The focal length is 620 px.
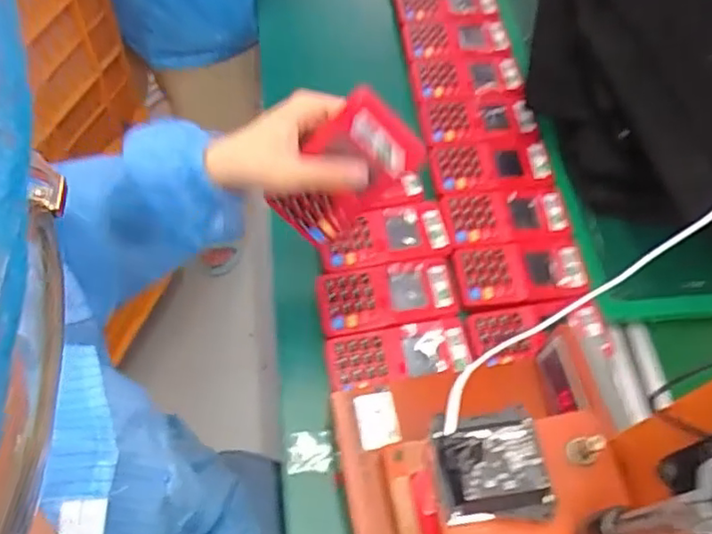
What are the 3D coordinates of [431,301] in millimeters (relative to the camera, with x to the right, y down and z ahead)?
(67, 31, 555)

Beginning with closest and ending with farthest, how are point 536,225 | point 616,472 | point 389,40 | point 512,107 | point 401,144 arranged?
point 616,472
point 401,144
point 536,225
point 512,107
point 389,40

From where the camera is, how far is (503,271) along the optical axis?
1.906 feet

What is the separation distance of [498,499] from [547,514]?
3.0 cm

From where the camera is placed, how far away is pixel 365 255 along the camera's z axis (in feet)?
1.891

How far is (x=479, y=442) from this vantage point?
32.9 centimetres

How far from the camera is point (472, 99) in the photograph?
669 millimetres

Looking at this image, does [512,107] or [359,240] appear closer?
[359,240]

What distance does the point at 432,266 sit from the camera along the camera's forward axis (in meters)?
0.572

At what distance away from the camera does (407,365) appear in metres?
0.533

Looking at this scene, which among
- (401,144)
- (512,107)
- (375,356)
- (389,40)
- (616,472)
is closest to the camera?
(616,472)

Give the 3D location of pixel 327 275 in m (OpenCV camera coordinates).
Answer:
(-0.026, 0.008, 0.565)

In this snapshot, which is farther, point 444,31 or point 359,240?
point 444,31

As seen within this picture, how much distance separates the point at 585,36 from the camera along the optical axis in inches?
23.04

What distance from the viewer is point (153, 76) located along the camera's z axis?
3.278 ft

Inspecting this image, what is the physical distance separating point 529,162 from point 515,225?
8.0cm

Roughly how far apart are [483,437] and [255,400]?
104.4cm

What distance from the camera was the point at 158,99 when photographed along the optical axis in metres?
1.029

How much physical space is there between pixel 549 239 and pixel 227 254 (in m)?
0.889

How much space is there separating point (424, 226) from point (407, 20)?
0.925ft

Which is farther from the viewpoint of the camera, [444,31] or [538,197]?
[444,31]

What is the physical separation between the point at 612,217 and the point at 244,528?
461 millimetres

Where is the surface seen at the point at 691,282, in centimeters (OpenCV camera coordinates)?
(31.8, 1.5, 58.7)
